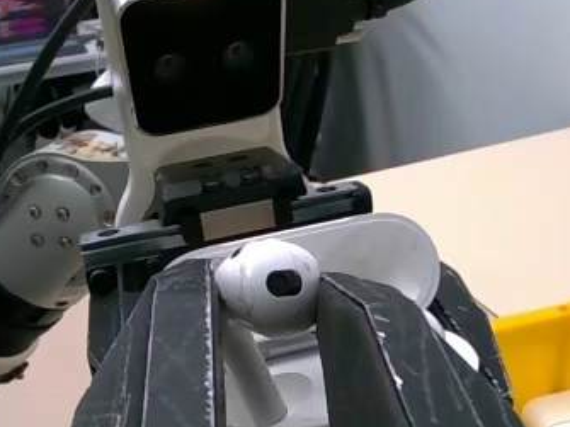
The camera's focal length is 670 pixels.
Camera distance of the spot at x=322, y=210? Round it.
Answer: 7in
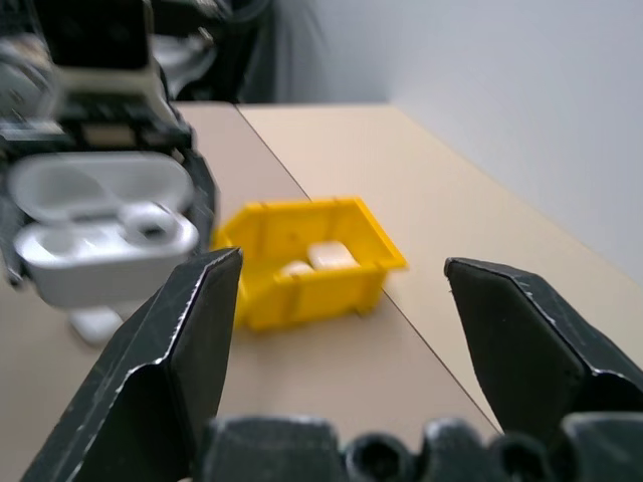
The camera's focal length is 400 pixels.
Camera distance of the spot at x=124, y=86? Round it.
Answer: 7in
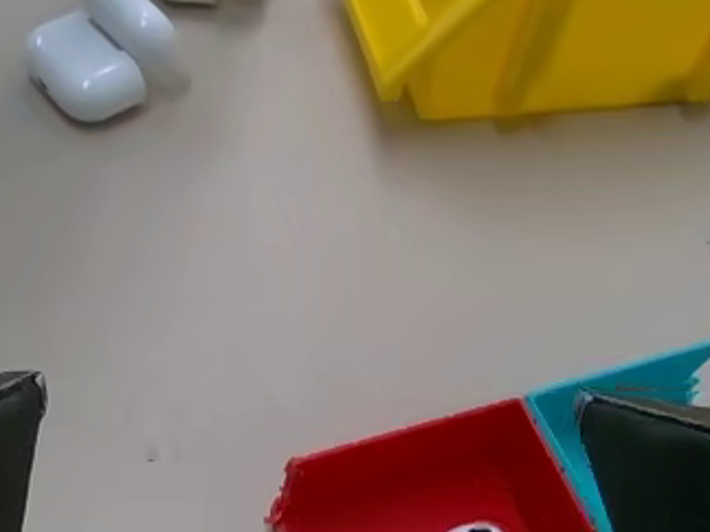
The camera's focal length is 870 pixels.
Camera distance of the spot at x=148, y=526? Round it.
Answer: 9in
